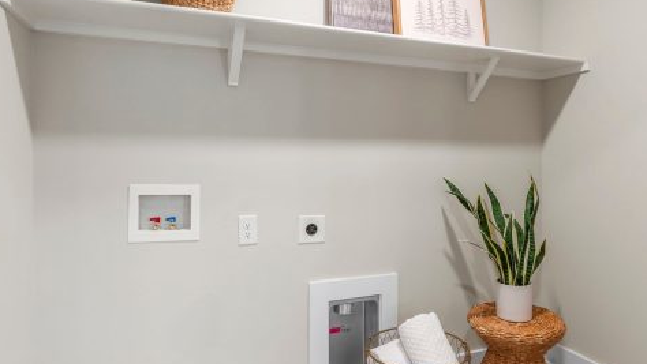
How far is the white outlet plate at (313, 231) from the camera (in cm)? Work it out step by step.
Edge pixels: (311, 214), (311, 243)
True size ≈ 10.9 cm
Apparent size = 243 - 214 = 29 px
Focal length ≈ 430 px
Distance = focal length · true size / apparent size = 430 · 10.9 / 29 = 161.6 cm
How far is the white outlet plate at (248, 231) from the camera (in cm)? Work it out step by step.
Edge pixels: (248, 214), (248, 245)
True size ≈ 11.1 cm
Apparent size = 245 - 214 = 31 px
Distance = focal length · true size / apparent size = 430 · 11.1 / 31 = 154.0 cm
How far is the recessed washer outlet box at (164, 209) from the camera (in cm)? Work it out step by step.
Edge pixels: (127, 213), (200, 213)
True size ≈ 24.7 cm
Apparent size = 200 - 127 = 73 px
Distance = focal length · true size / apparent size = 430 · 24.7 / 73 = 145.5 cm
